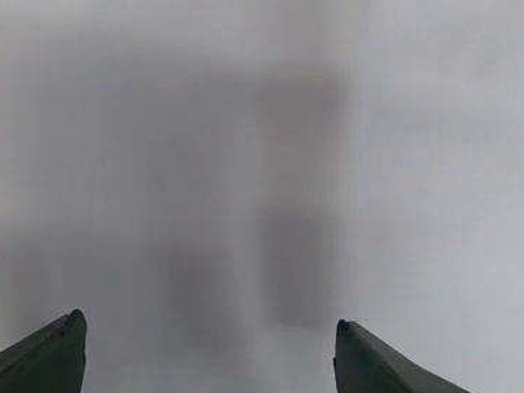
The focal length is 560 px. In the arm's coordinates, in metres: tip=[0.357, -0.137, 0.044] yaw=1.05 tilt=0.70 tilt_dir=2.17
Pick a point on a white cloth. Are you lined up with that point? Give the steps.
White cloth: at (143, 124)
Going straight down, the gripper lands at: (181, 296)
Gap right in the image ~ -0.011 m
Gap up in the image ~ 0.053 m
Image right, in the arm's axes = (cos(yaw), sin(yaw)) = (cos(1.05), sin(1.05)) = (0.498, 0.867)
Image up, in the arm's axes = (-sin(yaw), cos(yaw)) = (-0.867, 0.498)
Move = gap right * image right + gap up * image up = -0.011 * (0.498, 0.867) + 0.053 * (-0.867, 0.498) = (-0.051, 0.017) m
Target = tip + move = (0.357, -0.137) + (-0.051, 0.017) = (0.306, -0.120) m
Length of the move = sqrt((-0.051)**2 + 0.017**2) = 0.054 m
Lined up (within 0.02 m)? 0.054 >= 0.02, so no
